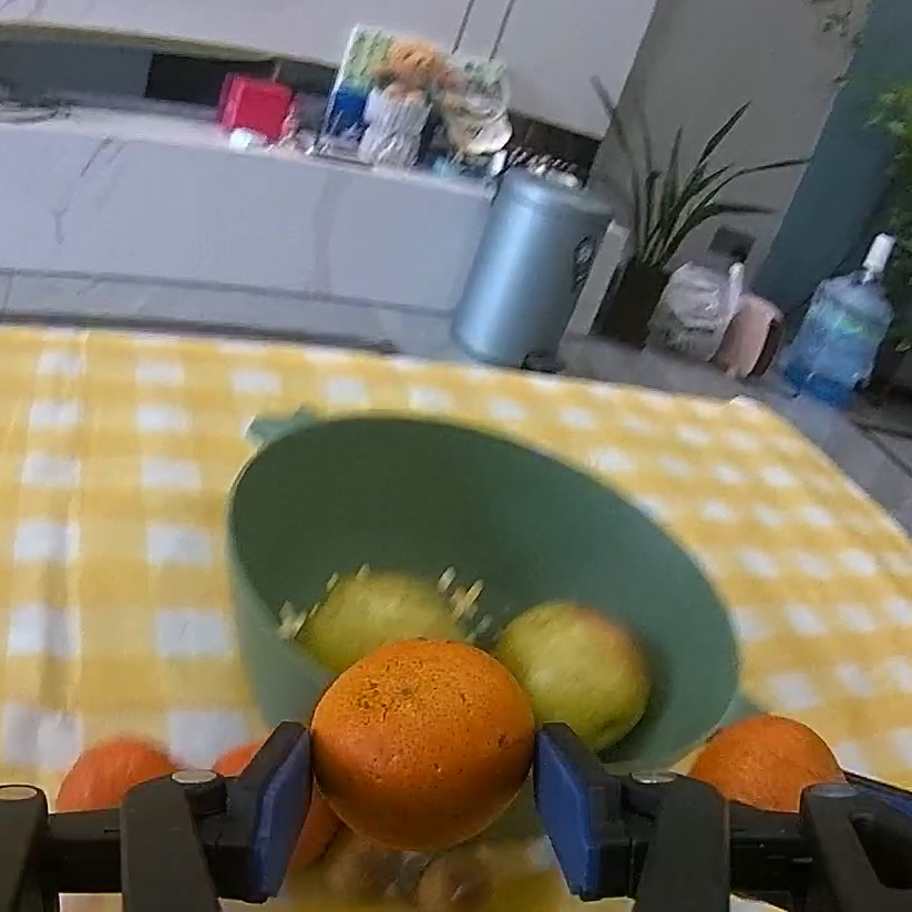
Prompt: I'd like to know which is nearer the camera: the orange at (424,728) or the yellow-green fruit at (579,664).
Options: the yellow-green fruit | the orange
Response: the orange

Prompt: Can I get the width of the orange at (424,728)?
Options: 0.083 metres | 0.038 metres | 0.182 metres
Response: 0.038 metres

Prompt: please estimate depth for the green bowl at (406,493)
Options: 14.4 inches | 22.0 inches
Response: 14.4 inches

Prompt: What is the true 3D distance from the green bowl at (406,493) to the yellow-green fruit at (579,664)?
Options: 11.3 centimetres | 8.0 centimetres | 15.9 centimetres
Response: 11.3 centimetres

